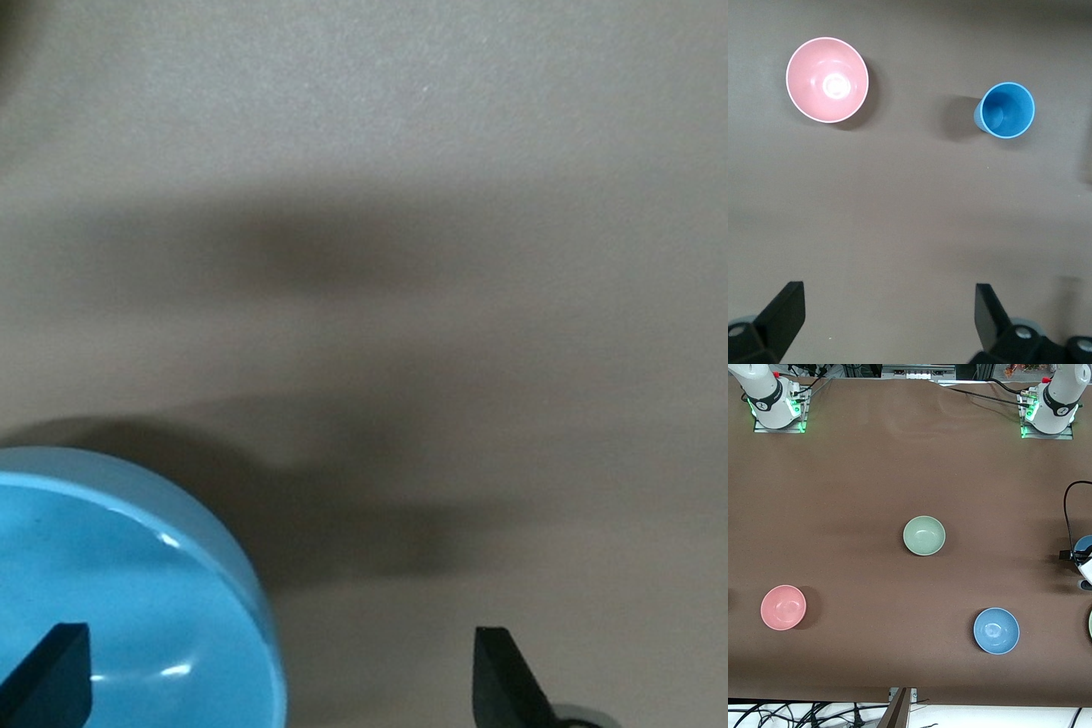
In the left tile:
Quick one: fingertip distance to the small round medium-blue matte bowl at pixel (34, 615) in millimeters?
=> 97
